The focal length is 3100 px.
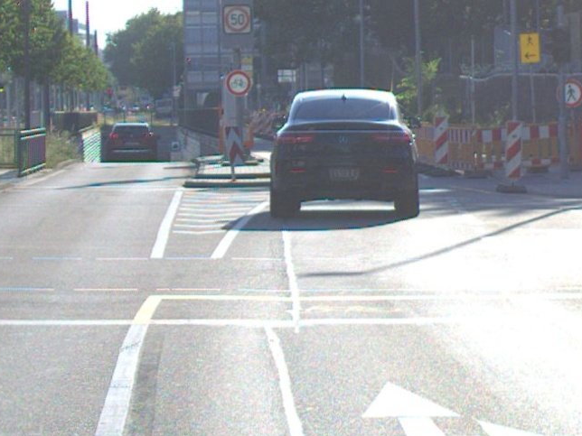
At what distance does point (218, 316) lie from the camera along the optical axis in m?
23.1

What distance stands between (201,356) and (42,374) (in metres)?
1.61

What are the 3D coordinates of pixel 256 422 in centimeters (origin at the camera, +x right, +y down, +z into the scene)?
(-17, 100, 1523)

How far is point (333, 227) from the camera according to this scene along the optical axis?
37.5 m

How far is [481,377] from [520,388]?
744mm

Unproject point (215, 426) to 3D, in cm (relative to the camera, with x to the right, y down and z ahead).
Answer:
(-37, 101, 1508)

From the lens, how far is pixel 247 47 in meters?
71.5

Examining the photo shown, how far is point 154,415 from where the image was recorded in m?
15.5

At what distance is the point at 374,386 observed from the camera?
17111 millimetres

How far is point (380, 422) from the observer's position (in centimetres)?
1535

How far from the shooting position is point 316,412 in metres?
15.9

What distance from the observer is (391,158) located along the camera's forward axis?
40628mm

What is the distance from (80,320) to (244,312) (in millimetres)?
1675

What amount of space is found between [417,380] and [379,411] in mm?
1681

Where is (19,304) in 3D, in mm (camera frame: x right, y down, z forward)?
(-2113, 668, 24221)

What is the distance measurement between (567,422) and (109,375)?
11.6 ft

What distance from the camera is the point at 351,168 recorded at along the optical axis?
40535 millimetres
